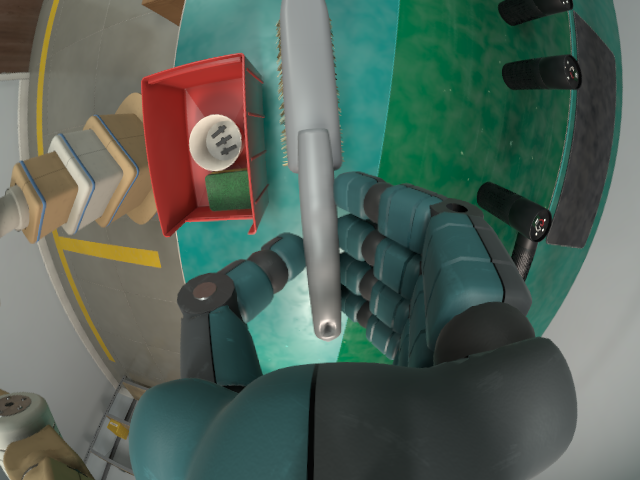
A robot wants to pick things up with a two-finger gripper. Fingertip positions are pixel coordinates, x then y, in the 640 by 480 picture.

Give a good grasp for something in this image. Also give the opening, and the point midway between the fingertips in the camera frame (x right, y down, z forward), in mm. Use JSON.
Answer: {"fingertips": [[548, 49], [559, 95]], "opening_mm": 79, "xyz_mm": [376, -268, 205]}

